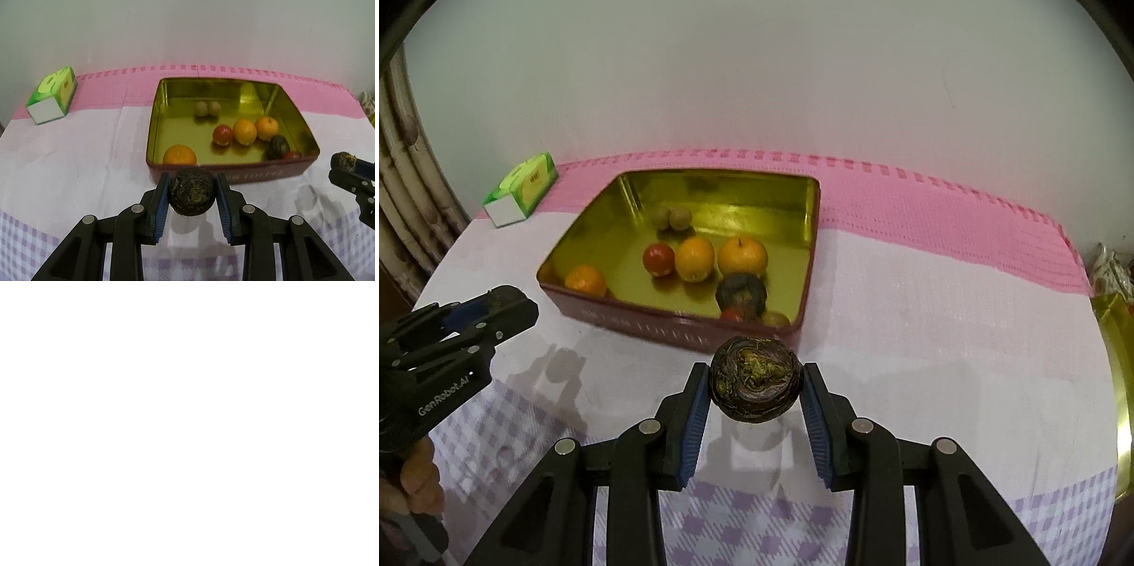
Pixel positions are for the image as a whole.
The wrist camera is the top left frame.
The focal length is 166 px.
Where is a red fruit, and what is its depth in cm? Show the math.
Pixel: (222, 135)
Endpoints: (215, 143), (230, 127)
Span in pixels = √((230 - 215)² + (143 - 127)²) = 22 px
Actual span ≈ 3.1 cm
Distance = focal length × actual span / span in pixels = 166 × 3.1 / 22 = 23.4 cm
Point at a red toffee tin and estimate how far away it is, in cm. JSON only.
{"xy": [259, 174], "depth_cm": 19.2}
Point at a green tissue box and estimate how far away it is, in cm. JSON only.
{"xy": [52, 95], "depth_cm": 23.4}
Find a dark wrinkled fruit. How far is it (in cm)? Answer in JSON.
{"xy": [192, 192], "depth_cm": 9.9}
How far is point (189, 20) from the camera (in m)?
0.314
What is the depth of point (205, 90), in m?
0.301
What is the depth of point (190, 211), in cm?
9.8
